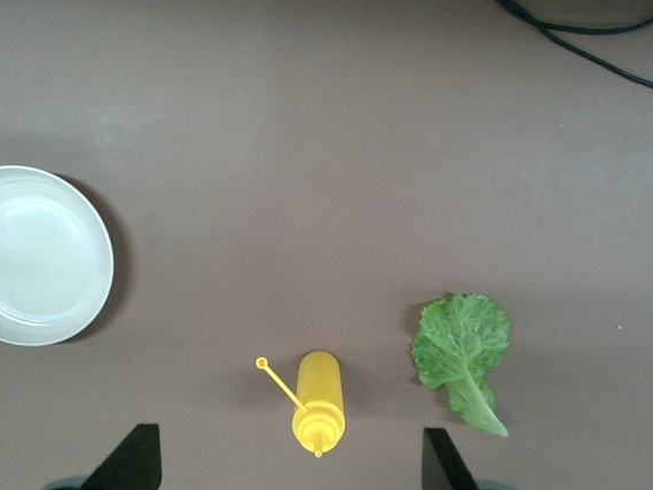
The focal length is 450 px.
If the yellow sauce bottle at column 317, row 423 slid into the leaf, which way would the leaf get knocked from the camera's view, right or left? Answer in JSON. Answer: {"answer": "right"}
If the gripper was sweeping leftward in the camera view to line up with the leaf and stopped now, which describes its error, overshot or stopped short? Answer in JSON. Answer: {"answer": "overshot"}
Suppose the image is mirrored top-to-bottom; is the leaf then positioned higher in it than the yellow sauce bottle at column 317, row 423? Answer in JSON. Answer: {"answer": "no"}
